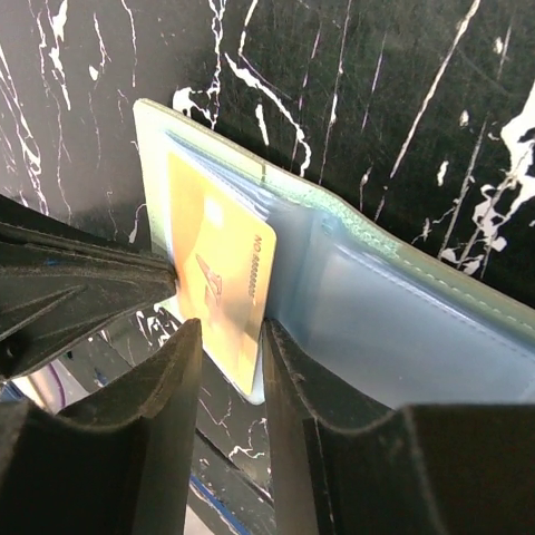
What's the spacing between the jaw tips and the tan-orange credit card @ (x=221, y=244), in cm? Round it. 3 centimeters
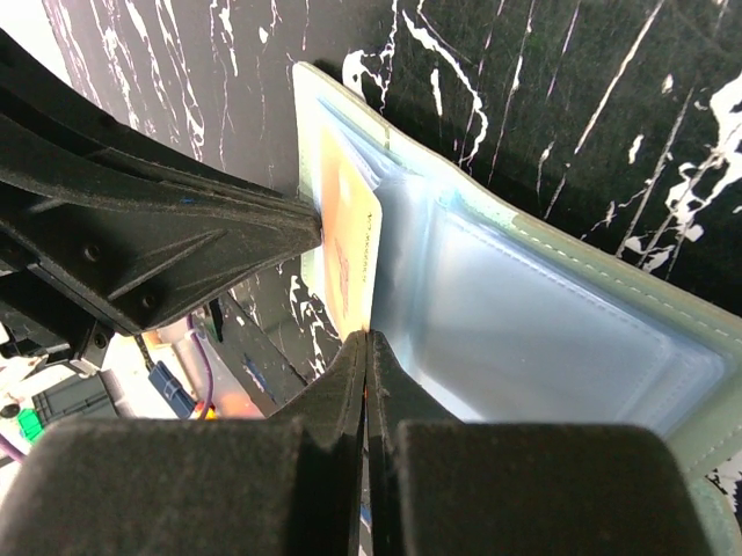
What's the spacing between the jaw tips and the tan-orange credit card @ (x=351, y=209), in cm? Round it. 4 centimeters
